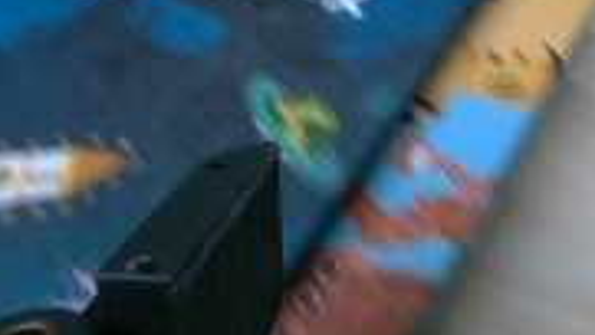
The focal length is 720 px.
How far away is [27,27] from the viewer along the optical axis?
17.9 cm

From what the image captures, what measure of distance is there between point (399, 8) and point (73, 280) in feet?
0.286

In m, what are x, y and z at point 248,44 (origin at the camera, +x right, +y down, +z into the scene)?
(-0.010, -0.028, 0.164)

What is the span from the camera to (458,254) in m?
0.133

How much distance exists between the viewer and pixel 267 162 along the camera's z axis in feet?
0.309

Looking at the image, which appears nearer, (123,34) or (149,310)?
(149,310)

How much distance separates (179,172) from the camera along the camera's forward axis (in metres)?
0.147

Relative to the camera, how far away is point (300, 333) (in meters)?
0.130

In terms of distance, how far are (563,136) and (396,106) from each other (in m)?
0.055

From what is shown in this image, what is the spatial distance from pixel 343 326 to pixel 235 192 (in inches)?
2.03

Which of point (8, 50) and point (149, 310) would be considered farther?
point (8, 50)

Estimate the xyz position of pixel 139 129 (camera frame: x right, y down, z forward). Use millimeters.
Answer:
(-32, -8, 157)

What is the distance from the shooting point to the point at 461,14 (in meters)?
0.157

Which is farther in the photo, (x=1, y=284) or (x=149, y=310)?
(x=1, y=284)

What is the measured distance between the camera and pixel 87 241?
0.468 feet

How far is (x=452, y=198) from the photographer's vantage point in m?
0.137

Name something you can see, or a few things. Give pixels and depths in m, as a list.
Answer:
- blue book (60, 41): 0.175 m
- orange-edged book (504, 73): 0.150 m

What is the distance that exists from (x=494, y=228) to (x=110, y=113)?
9.0 centimetres
